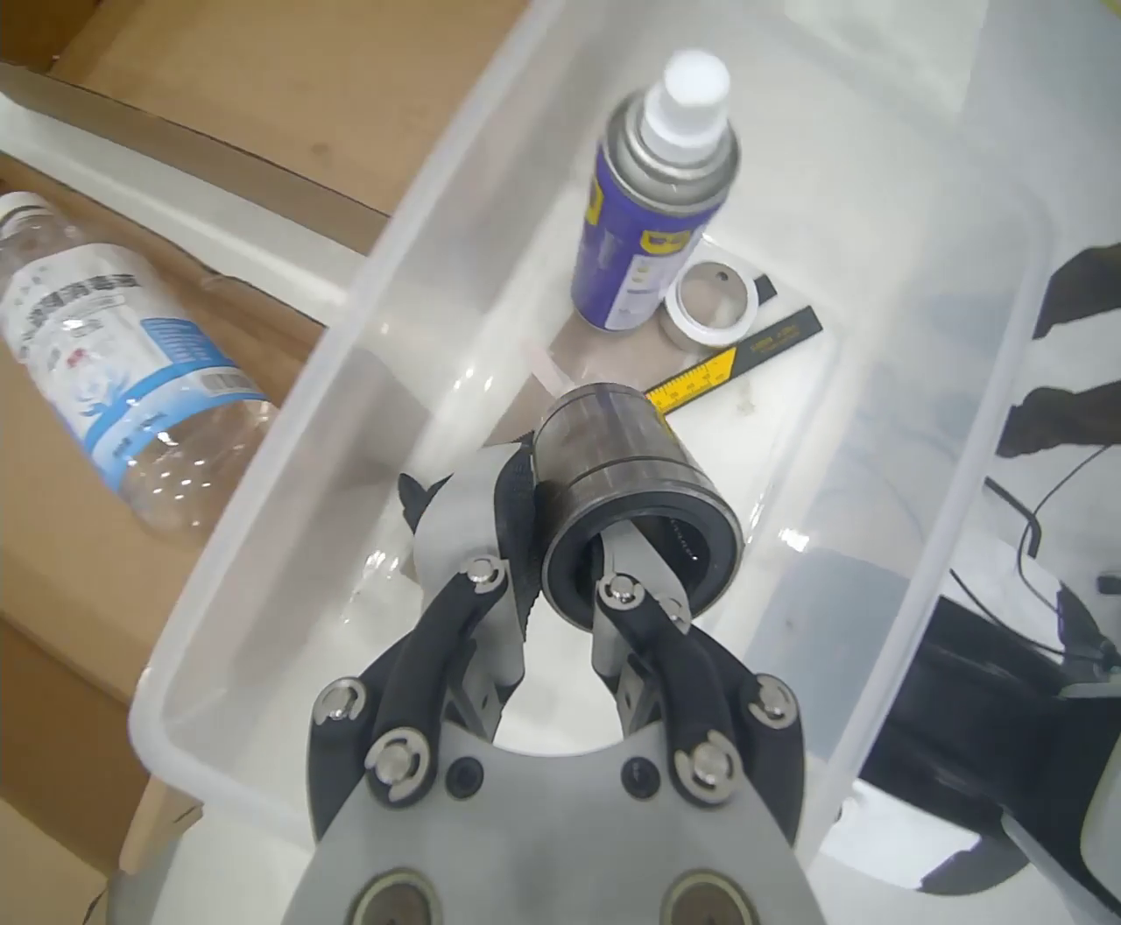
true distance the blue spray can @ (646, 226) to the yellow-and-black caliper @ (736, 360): 10.9 cm.
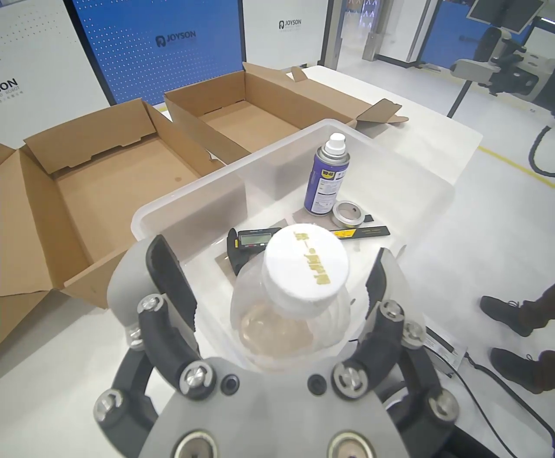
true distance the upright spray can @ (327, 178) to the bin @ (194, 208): 16.3 cm.
